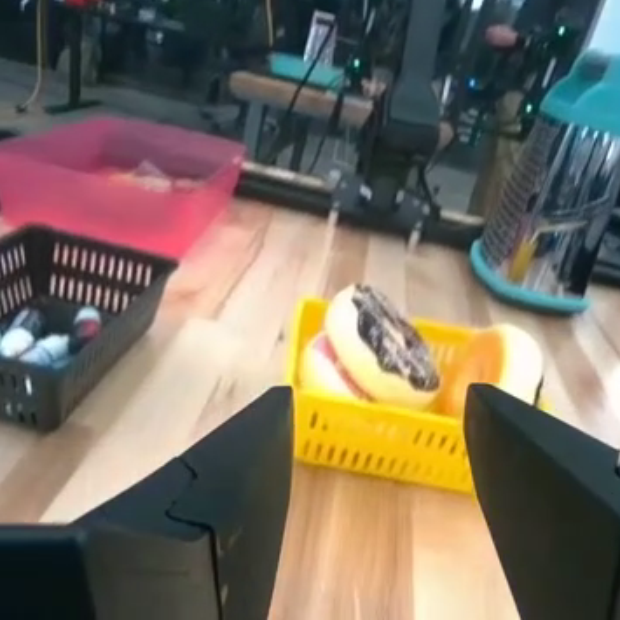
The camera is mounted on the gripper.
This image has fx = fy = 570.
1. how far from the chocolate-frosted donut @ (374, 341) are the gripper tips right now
7.7 inches
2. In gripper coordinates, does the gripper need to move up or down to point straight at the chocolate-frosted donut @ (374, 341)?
down
